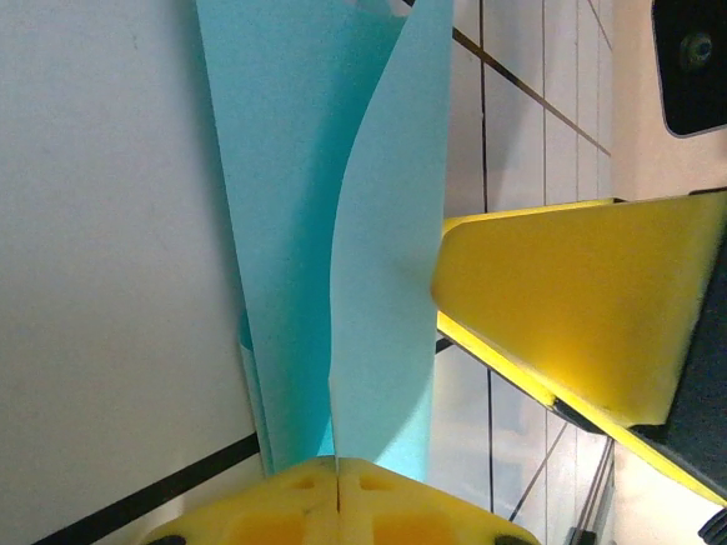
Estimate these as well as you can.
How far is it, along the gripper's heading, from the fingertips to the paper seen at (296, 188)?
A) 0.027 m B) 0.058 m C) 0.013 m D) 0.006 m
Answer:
A) 0.027 m
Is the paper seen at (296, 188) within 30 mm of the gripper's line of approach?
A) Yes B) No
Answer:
B) No
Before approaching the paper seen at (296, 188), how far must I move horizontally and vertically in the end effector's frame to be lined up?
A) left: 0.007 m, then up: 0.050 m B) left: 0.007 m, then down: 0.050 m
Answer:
A) left: 0.007 m, then up: 0.050 m
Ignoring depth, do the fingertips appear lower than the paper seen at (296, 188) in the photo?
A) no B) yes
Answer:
B) yes
